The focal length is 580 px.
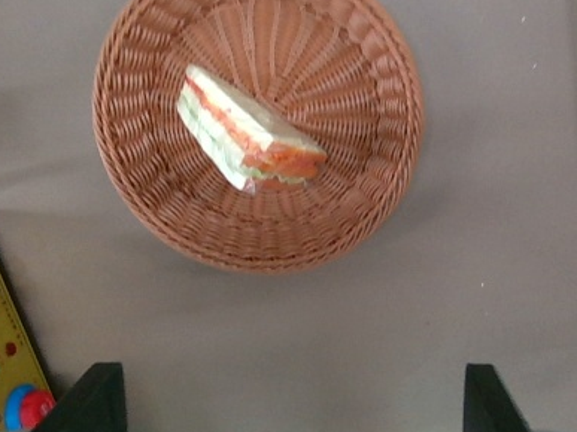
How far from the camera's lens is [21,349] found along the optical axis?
0.643 metres

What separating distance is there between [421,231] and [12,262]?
0.435 m

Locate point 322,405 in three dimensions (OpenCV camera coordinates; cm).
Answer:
(4.1, 21.9, 67.7)

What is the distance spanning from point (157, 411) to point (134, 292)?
0.504ft

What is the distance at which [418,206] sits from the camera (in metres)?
0.586

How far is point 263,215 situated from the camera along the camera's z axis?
58.8cm

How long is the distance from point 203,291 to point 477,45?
38.0 cm

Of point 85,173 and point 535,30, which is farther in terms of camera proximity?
point 85,173

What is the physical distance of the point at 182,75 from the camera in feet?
1.822

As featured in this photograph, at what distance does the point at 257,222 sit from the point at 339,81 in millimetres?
162

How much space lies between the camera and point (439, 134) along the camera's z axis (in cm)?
55.9

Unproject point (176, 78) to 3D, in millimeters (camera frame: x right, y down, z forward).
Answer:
(-105, -132, 557)

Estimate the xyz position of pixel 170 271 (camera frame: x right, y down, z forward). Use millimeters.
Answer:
(-124, 59, 635)

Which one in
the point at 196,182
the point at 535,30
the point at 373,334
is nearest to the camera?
the point at 535,30

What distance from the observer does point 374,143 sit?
549mm

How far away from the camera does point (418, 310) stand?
626 mm

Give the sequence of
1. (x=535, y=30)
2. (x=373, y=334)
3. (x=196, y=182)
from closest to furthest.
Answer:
(x=535, y=30)
(x=196, y=182)
(x=373, y=334)

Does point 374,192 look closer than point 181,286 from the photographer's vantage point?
Yes

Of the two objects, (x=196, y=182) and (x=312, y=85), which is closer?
(x=312, y=85)

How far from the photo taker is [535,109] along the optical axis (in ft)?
1.778

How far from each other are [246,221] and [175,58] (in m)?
0.171

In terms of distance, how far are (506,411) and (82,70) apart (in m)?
0.544

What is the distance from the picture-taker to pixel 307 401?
2.220ft
